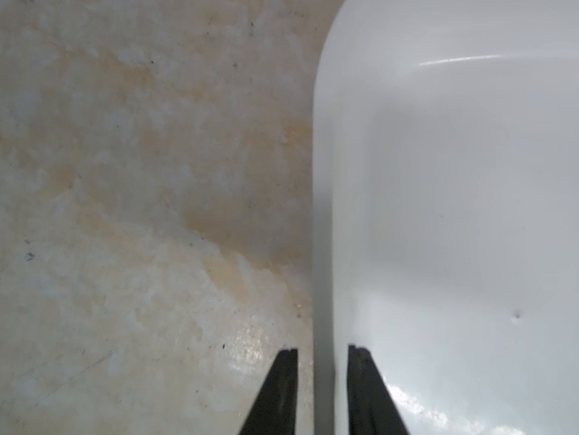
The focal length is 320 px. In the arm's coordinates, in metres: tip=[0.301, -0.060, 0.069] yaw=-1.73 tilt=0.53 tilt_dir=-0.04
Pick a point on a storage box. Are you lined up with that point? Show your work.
Storage box: pixel (530, 191)
Spot straight below the gripper: (339, 310)
Offset right in the picture ≈ 0.081 m
Offset up in the picture ≈ 0.047 m
Picture right, in the arm's axes = (cos(yaw), sin(yaw)) = (cos(-1.73), sin(-1.73)) = (-0.159, -0.987)
Picture up, in the arm's axes = (-sin(yaw), cos(yaw)) = (0.987, -0.159)
Move = offset right * picture right + offset up * picture up = 0.081 * (-0.159, -0.987) + 0.047 * (0.987, -0.159) = (0.034, -0.087) m
Goal = tip + move = (0.301, -0.060) + (0.034, -0.087) = (0.335, -0.147) m
Distance to move = sqrt(0.034^2 + (-0.087)^2) = 0.093 m
Lined up (within 0.02 m)? 0.093 >= 0.02, so no
